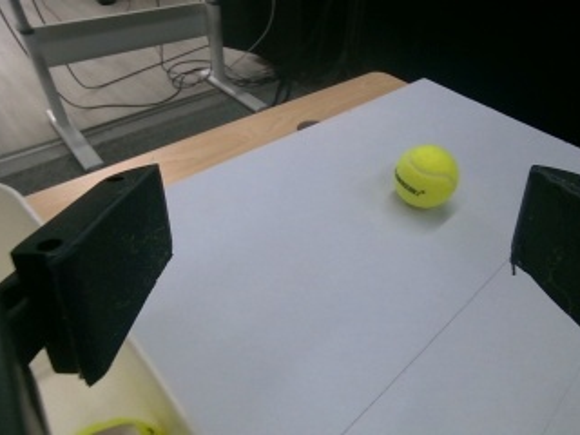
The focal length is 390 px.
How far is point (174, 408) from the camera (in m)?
0.12
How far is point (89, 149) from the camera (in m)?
1.53
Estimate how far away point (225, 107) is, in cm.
194.3
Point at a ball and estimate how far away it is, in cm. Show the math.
Location: (426, 174)
Opposite edges: (425, 145), (425, 209)
Span in pixels = 209 - 145 = 64 px
Real span ≈ 6.5 cm
Distance from the camera = focal length · real span / span in pixels = 390 · 6.5 / 64 = 39.6 cm
